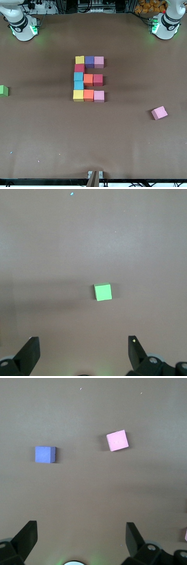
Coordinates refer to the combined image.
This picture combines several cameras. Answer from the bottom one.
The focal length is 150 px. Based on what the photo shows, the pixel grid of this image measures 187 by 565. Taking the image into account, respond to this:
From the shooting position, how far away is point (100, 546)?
2.223 feet

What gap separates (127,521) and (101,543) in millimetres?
158

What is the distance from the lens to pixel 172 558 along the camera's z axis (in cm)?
10.0

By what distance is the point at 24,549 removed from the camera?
0.402 ft

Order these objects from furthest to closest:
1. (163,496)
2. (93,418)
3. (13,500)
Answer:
1. (13,500)
2. (163,496)
3. (93,418)

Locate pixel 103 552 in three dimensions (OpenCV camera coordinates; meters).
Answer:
(0.047, 0.371, 0.682)

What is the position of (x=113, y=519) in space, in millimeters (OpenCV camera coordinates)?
(85, 209, 649)

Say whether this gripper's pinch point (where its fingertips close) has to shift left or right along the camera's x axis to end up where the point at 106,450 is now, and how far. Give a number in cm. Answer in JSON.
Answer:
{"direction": "right", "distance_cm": 6.4}

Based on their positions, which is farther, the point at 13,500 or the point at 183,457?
the point at 13,500

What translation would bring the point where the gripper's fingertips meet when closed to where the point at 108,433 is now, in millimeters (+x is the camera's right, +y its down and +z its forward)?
(69, -210, 418)

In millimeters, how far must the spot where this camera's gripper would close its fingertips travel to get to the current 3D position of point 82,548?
599

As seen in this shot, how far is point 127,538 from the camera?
14.5cm

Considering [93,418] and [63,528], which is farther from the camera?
[63,528]

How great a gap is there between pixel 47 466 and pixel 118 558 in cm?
52.1

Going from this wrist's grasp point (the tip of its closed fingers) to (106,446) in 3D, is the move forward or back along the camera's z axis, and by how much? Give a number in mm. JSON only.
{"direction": "forward", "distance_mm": 427}

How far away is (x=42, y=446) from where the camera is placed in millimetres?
606

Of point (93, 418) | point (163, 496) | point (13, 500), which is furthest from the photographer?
point (13, 500)

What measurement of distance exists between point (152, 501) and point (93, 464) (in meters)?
0.287

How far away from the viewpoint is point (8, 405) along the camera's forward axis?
1.913 ft

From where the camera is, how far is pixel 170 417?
557 millimetres

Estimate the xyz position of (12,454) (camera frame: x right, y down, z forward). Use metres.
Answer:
(-0.336, -0.070, 0.620)

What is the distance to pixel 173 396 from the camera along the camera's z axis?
0.543 metres

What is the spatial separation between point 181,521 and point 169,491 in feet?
0.459

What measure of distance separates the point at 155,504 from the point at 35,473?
20.26 inches

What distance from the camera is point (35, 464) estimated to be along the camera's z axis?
24.50 inches

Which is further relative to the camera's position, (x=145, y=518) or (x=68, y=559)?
(x=68, y=559)

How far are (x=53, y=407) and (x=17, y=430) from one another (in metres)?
0.174
